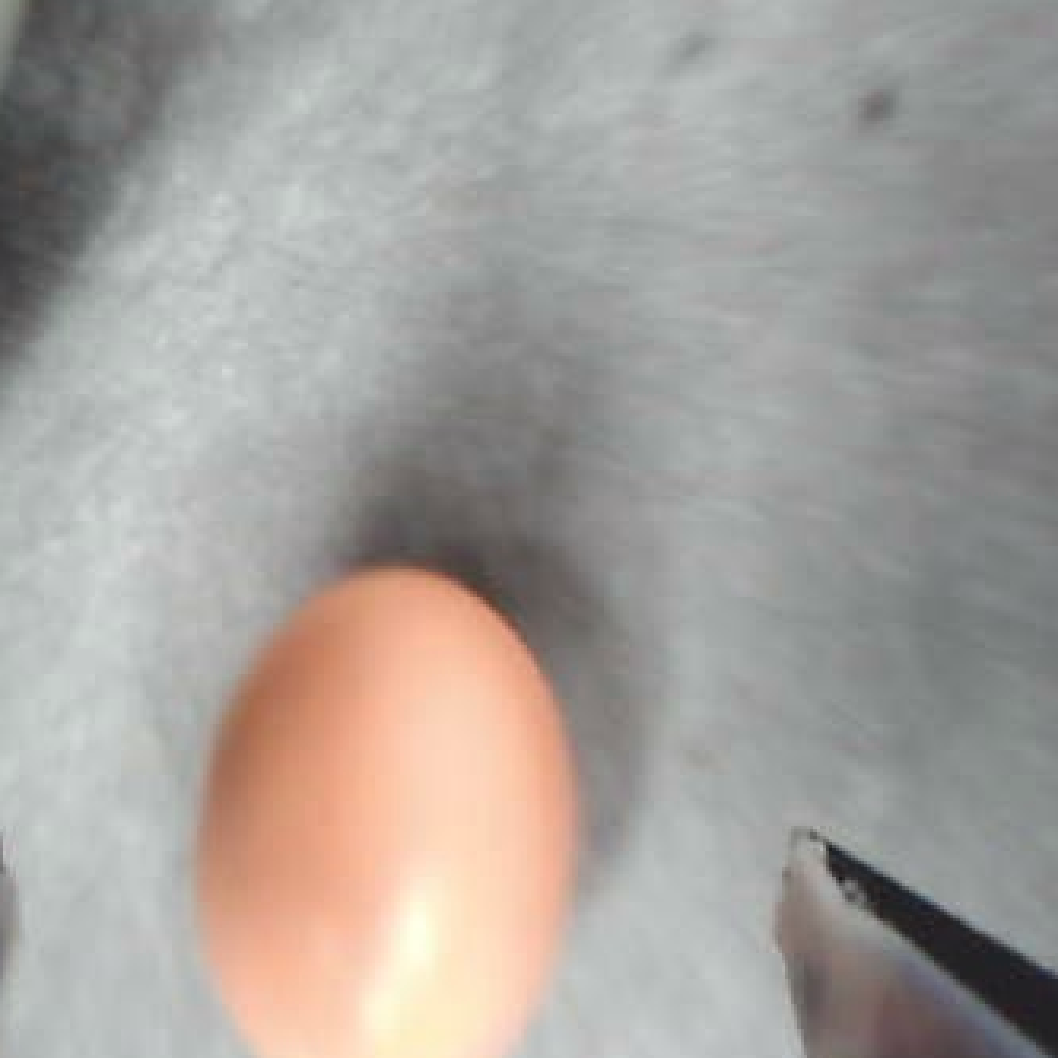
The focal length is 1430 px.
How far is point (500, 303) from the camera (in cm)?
18.8
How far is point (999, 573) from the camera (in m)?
0.18
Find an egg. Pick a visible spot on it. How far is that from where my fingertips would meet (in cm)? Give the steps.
Where the fingertips would meet: at (399, 869), depth: about 13.4 cm
Egg: at (389, 840), depth: about 15.2 cm
Ahead = object depth - fingertip depth = 15.2 - 13.4 = 1.8 cm
Right of the fingertips: about -0.1 cm
Down from the fingertips: about 0.0 cm
Straight-line distance = sqrt(ahead^2 + right^2 + down^2) = sqrt(1.8^2 + (-0.1)^2 + 0.0^2) = 1.8 cm
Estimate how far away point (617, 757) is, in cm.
18.4
